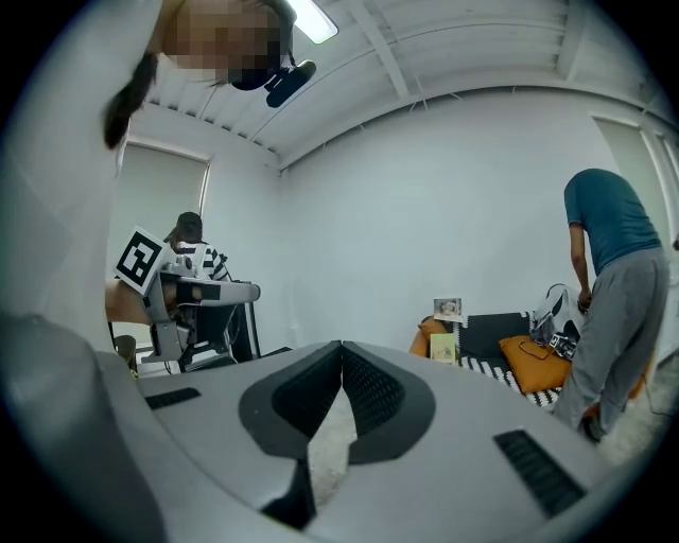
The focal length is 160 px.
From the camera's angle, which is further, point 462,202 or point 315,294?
point 315,294

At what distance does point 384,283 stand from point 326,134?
1.874 m

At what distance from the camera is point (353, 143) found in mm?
1608

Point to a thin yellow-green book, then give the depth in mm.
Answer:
(442,347), 902 mm

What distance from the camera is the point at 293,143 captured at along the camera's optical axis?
6.217 ft

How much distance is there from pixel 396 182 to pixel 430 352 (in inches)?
56.98

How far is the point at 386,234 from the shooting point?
142.9 centimetres

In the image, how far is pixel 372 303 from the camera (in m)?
1.501

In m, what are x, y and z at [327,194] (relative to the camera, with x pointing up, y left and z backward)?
(0.879, 0.159, -1.808)

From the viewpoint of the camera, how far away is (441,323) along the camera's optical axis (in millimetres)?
1063

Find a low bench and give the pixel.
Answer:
(500, 356)

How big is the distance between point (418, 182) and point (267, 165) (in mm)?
2076

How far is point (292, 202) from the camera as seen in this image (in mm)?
2154

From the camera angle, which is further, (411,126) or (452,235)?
(411,126)

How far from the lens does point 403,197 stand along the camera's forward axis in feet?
4.385

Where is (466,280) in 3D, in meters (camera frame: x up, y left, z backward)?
(-0.096, -0.980, -1.064)

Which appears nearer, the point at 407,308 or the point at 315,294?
the point at 407,308

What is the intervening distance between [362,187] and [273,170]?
1524 millimetres

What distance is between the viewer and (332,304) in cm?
175.8
